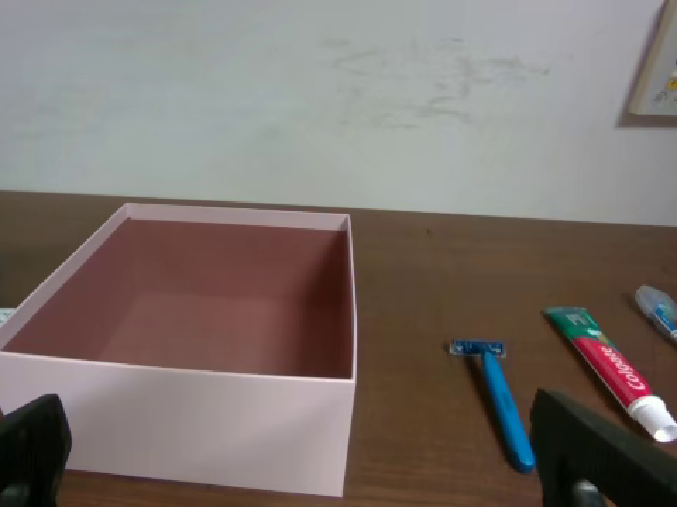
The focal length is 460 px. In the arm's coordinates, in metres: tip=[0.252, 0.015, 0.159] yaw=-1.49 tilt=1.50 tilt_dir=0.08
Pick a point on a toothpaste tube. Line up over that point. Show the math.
Toothpaste tube: pixel (645, 406)
Where the gripper would land: below the image
Offset right in the image ≈ 0.238 m
Offset up in the image ≈ 0.149 m
Image right, in the arm's axes = (cos(yaw), sin(yaw)) = (cos(-1.49), sin(-1.49)) = (0.081, -0.997)
Image up, in the arm's axes = (-sin(yaw), cos(yaw)) = (0.997, 0.081)
Move = offset right · image right + offset up · image up = 0.238 · (0.081, -0.997) + 0.149 · (0.997, 0.081) = (0.168, -0.225) m
Target = tip + move = (0.252, 0.015) + (0.168, -0.225) = (0.420, -0.210) m
Length of the move = √(0.168² + (-0.225)²) = 0.281 m
Already lined up (within 0.02 m)? 0.281 ≥ 0.02, so no
